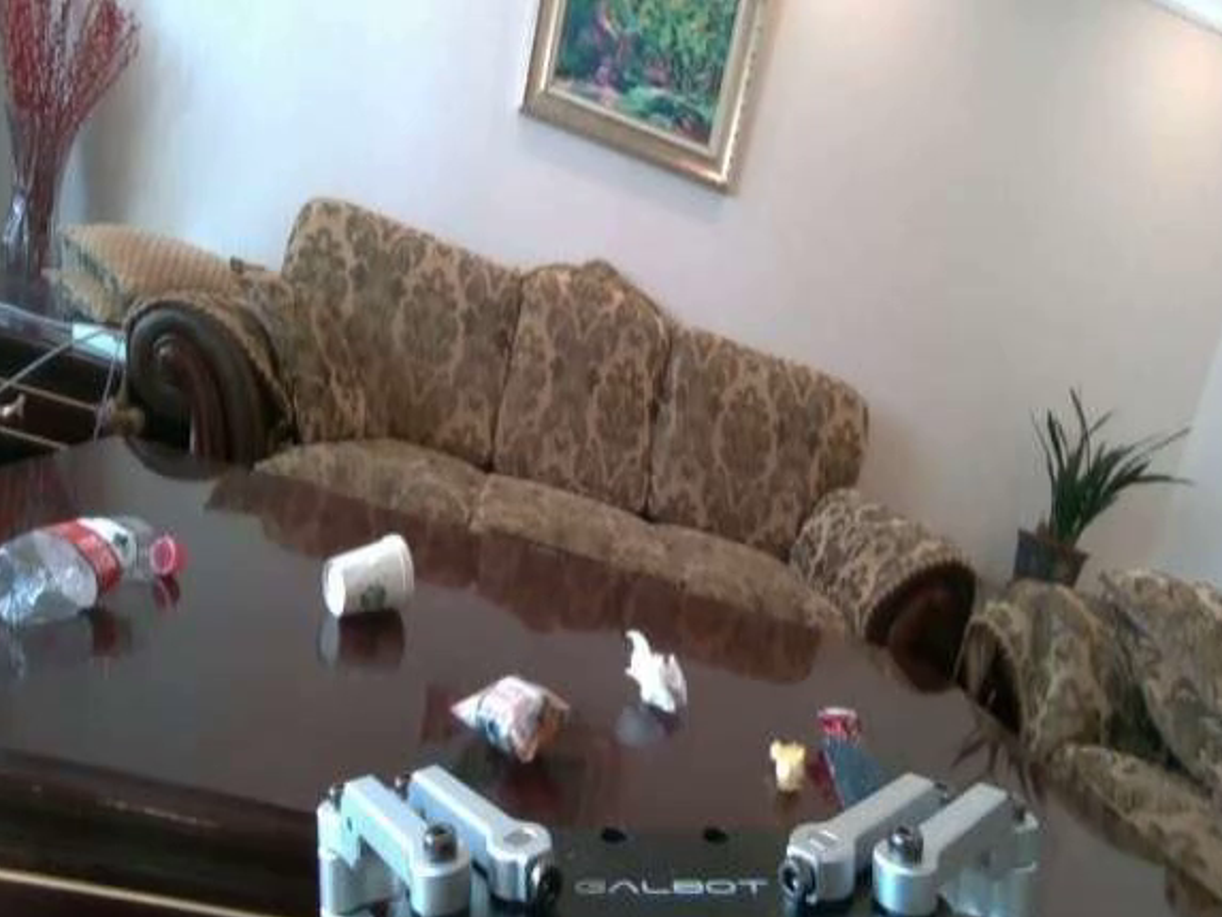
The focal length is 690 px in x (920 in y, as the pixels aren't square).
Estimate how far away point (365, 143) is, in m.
2.476
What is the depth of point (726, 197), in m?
2.645
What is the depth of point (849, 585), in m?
2.041
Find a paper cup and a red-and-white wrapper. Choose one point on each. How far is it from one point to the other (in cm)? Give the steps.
Paper cup: at (372, 578), depth: about 89.0 cm
Red-and-white wrapper: at (517, 713), depth: about 70.9 cm
Difference across the image: about 23.1 cm
Depth difference = 89.0 - 70.9 = 18.1 cm
Total distance = sqrt(difference across the image^2 + depth difference^2) = sqrt(23.1^2 + 18.1^2) = 29.3 cm
